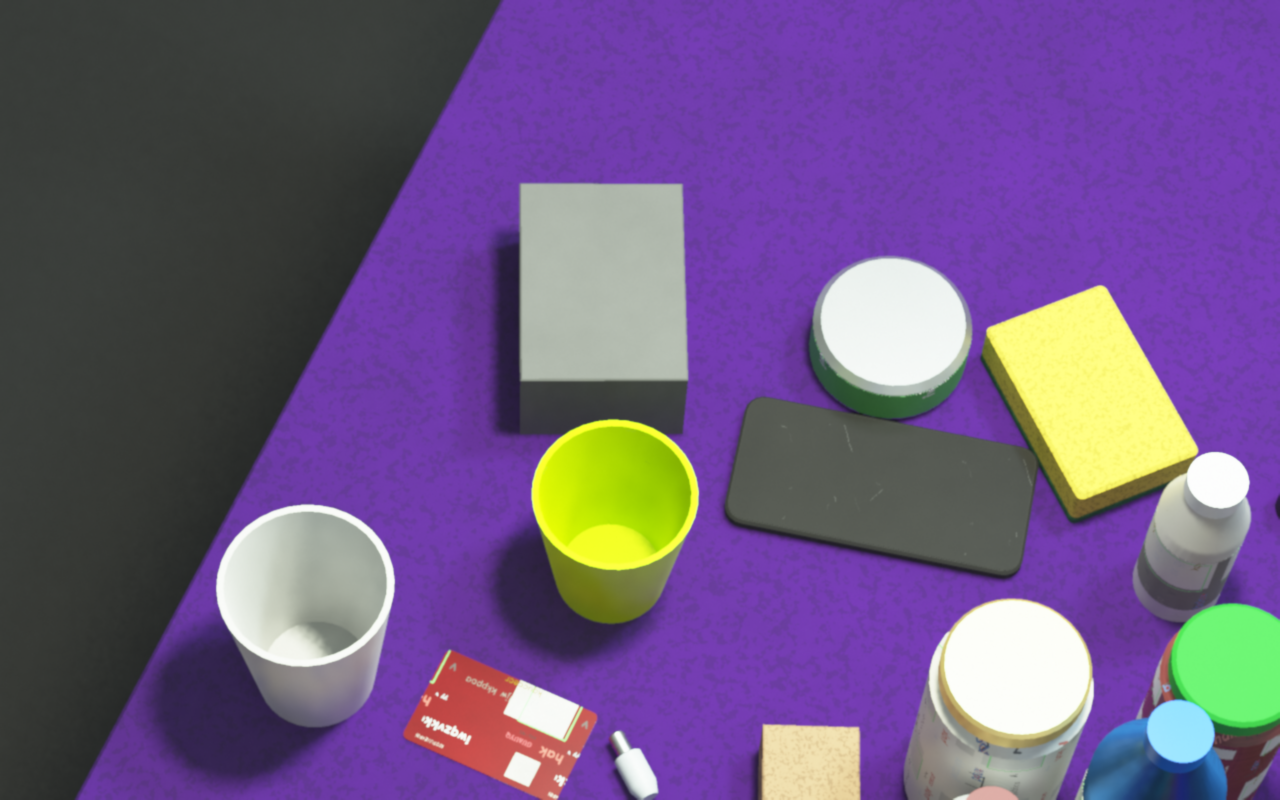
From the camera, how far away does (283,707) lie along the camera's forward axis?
174.3cm

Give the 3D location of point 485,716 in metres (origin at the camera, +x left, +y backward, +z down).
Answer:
(0.079, -1.770, 0.161)

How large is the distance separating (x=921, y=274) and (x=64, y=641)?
110.0cm

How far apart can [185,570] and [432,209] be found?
0.93 meters

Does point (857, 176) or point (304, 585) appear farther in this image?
point (857, 176)

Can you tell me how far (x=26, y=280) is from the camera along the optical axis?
9.487ft

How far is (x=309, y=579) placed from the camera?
175.4cm

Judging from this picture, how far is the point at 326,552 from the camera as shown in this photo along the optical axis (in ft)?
5.68

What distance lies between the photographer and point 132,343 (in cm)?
286.7

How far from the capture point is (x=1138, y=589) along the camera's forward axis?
71.23 inches

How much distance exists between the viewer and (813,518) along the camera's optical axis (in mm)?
1820

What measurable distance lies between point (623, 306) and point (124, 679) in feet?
3.39

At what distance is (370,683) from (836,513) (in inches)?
10.34

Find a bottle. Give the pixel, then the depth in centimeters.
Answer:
[1193, 539], 173.1 centimeters

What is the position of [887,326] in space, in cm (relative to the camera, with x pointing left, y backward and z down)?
(-13.2, -184.5, -3.9)

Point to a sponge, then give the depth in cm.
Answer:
(1087, 404), 183.0 cm

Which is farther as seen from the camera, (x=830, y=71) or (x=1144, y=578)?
(x=830, y=71)

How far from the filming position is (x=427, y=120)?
297.7cm

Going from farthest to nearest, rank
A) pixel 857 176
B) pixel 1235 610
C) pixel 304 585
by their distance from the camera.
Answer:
pixel 857 176, pixel 304 585, pixel 1235 610
